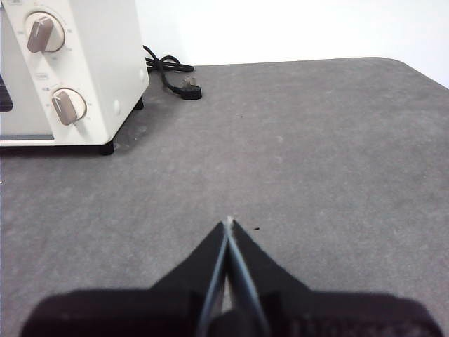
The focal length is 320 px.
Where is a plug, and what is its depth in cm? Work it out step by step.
Position in the image: (191, 91)
Opposite edges: (179, 88), (200, 88)
Span in pixels = 200 - 179 = 21 px
Real span ≈ 3.8 cm
Distance = focal length · real span / span in pixels = 320 · 3.8 / 21 = 57.9 cm
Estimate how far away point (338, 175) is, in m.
0.360
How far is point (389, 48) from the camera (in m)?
0.723
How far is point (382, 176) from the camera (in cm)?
35.5
